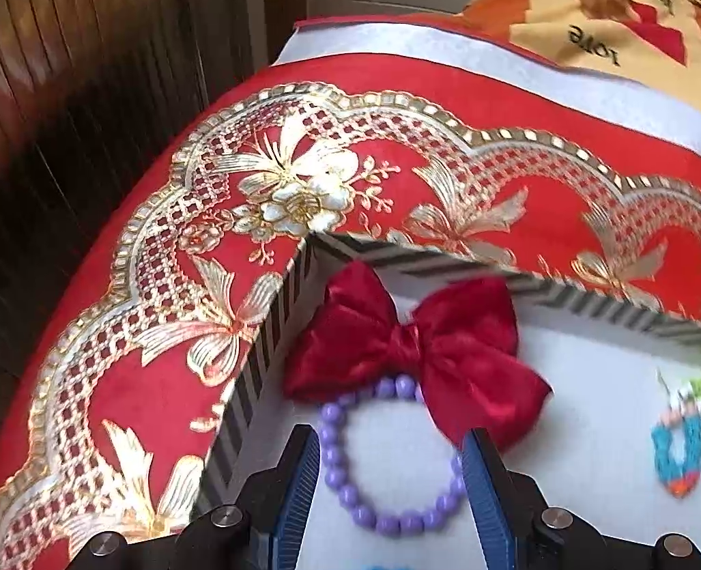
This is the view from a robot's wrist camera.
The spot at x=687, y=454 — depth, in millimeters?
151 mm.
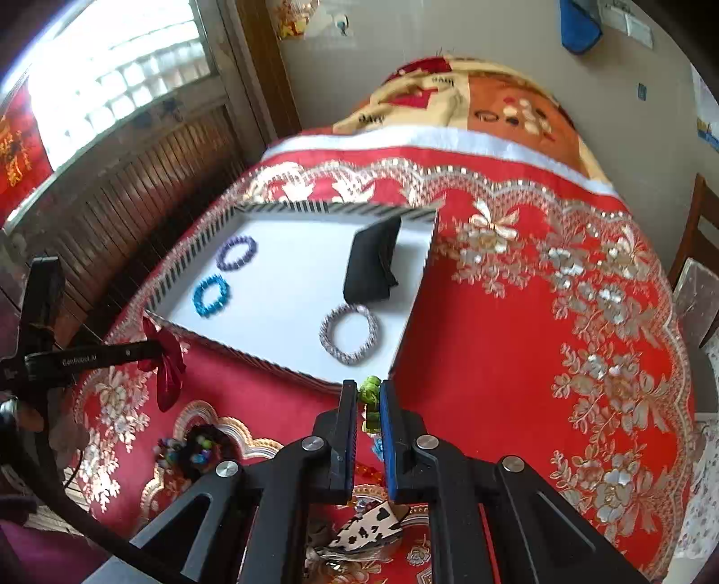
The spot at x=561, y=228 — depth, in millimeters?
294 mm.
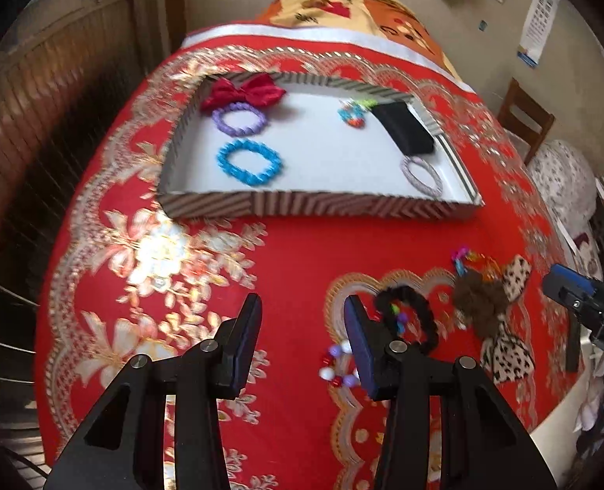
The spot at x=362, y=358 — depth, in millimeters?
81 mm.
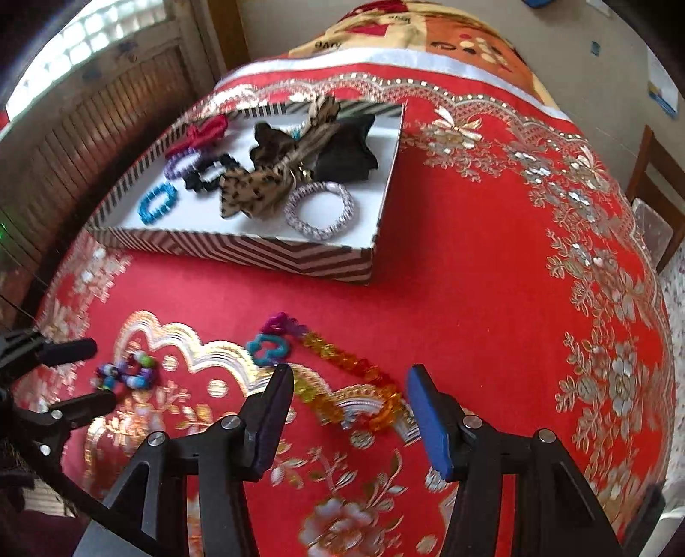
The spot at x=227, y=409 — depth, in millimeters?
135 mm.
